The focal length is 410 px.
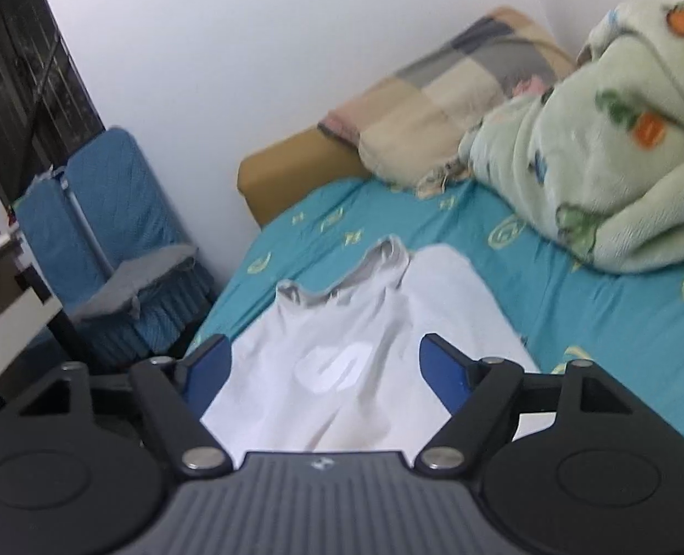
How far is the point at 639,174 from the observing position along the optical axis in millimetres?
341

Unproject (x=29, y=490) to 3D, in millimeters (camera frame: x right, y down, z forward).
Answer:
(-46, 34, 41)

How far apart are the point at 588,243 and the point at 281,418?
0.40 meters

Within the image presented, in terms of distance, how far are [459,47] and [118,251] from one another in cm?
139.5

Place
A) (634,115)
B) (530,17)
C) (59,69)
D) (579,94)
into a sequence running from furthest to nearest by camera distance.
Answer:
(59,69), (530,17), (579,94), (634,115)

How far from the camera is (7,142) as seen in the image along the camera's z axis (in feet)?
4.60

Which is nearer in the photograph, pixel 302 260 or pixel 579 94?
pixel 579 94

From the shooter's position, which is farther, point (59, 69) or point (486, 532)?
point (59, 69)

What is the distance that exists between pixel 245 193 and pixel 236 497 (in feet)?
4.00

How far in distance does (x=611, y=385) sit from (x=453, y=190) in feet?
2.68

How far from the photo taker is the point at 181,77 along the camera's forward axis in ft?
3.80

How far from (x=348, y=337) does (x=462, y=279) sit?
161 millimetres

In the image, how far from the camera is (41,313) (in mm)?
749

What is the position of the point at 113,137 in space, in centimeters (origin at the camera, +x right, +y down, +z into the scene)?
(-82.9, -49.7, 124.8)

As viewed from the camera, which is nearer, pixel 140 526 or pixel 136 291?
pixel 140 526

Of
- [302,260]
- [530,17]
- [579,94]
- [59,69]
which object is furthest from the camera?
[59,69]

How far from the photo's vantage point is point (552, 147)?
1.435 feet

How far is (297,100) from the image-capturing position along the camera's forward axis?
117.2 cm

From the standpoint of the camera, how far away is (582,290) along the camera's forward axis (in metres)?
0.43

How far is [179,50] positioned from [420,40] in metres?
0.77

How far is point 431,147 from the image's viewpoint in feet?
2.88

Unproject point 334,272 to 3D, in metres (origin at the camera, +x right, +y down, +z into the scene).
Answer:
(-0.013, -0.008, 0.723)

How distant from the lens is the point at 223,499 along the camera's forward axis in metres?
0.05
